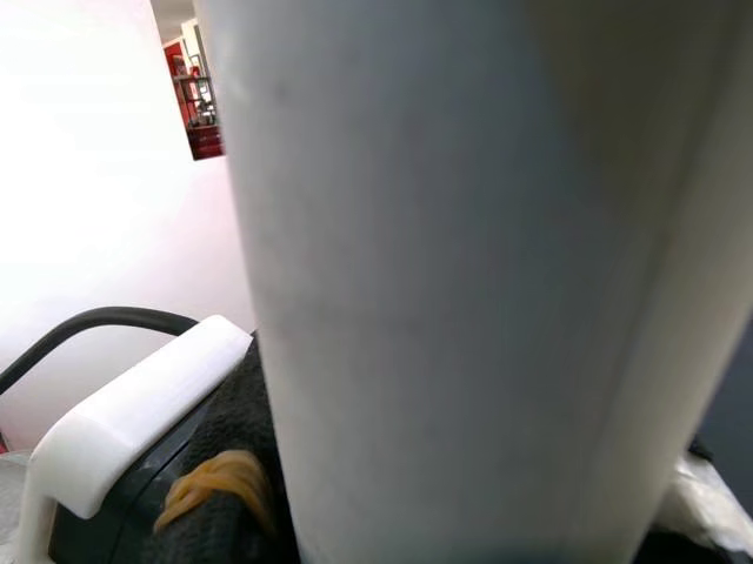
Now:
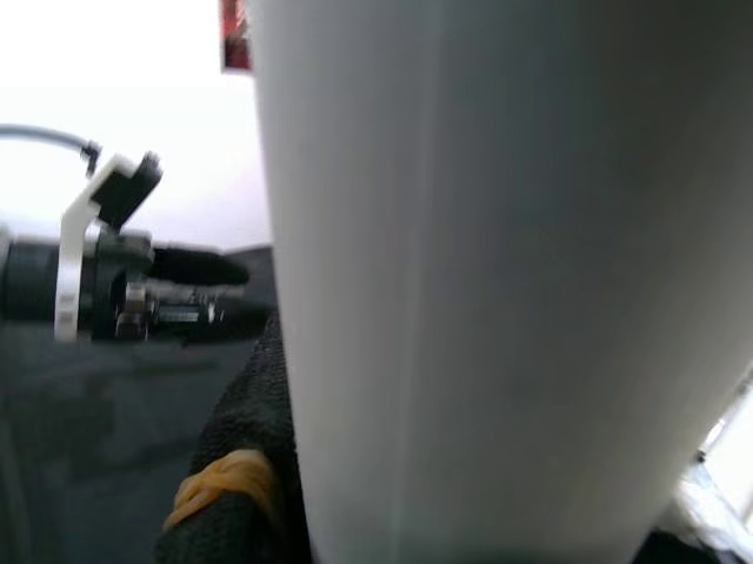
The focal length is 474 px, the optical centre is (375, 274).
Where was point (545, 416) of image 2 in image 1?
out of view
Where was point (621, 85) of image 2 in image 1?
out of view
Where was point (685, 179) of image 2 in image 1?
out of view
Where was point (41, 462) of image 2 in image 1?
out of view
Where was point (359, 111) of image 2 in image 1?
out of view
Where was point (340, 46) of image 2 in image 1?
out of view
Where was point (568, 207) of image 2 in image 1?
out of view
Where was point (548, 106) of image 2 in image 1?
out of view
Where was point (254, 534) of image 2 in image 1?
on the gripper
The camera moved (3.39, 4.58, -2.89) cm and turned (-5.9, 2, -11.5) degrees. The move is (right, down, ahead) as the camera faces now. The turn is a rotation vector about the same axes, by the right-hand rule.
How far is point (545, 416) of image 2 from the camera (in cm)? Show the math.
Match in image 1: out of view, so can't triangulate
Estimated depth ~ 5.0 cm
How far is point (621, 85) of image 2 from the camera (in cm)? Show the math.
Match in image 1: out of view, so can't triangulate
Estimated depth ~ 3.8 cm
